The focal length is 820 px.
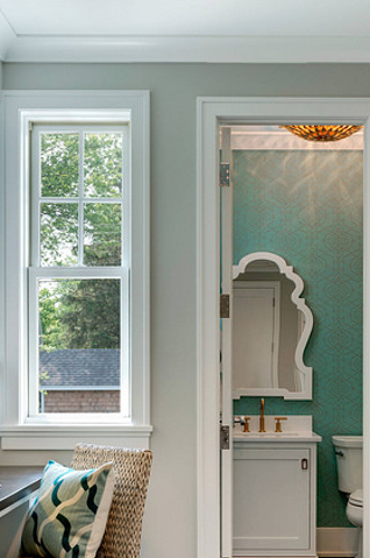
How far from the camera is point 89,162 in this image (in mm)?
4174

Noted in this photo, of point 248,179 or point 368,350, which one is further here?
point 248,179

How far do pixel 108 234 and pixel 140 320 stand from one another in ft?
1.53

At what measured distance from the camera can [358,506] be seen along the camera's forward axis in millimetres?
4635

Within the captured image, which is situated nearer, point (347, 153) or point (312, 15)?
point (312, 15)

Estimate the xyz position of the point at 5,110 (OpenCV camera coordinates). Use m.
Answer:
(-0.85, -0.79, 4.12)

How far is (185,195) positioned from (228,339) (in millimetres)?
738

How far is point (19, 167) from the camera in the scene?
13.4 feet

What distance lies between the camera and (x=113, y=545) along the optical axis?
3.11 metres

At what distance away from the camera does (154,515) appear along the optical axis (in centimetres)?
387

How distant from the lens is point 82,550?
295 centimetres

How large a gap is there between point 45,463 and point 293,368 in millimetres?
2055

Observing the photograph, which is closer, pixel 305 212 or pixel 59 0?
pixel 59 0

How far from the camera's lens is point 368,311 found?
392 centimetres

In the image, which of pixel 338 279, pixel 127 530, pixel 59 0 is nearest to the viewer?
pixel 127 530

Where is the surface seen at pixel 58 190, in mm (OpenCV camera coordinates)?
(-611, -421, 4159)

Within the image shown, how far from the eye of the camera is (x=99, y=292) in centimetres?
408

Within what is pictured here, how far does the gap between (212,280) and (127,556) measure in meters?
1.41

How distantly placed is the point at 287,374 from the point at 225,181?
171cm

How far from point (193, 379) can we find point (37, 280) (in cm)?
90

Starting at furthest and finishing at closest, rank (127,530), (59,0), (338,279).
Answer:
1. (338,279)
2. (59,0)
3. (127,530)

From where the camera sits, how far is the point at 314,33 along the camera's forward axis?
13.1 ft

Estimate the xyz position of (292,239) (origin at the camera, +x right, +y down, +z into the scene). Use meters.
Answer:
(0.71, -0.26, 5.47)
